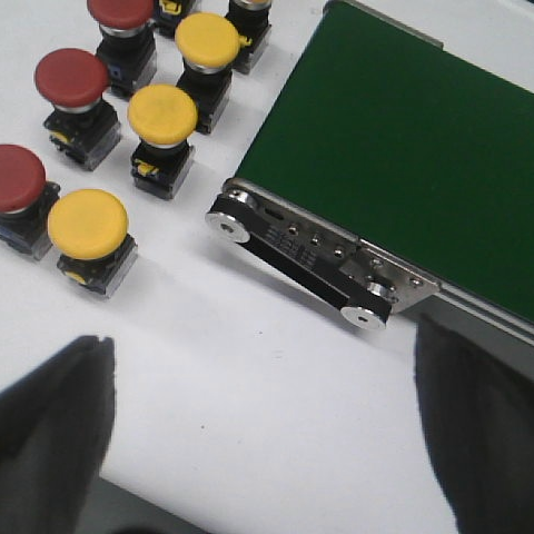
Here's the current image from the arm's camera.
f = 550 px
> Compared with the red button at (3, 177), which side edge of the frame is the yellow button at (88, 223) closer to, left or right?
right
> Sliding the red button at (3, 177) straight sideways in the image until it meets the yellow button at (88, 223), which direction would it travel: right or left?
right
